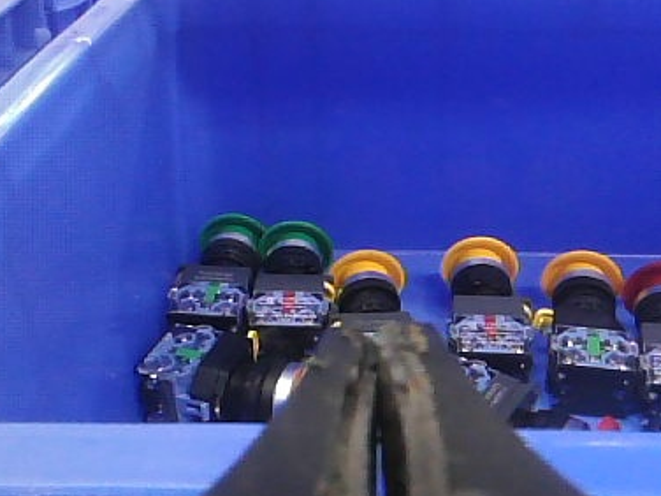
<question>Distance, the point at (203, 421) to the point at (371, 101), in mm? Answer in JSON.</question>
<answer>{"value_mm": 173}</answer>
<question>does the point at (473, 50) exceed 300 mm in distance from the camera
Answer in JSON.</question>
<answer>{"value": true}</answer>
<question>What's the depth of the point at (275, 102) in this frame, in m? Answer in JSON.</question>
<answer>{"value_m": 0.428}</answer>
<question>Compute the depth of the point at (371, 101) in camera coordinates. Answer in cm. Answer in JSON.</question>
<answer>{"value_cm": 42.5}</answer>
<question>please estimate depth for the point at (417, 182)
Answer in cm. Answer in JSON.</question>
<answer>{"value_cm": 44.6}</answer>
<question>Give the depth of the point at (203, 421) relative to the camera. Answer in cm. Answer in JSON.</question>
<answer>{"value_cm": 35.2}</answer>
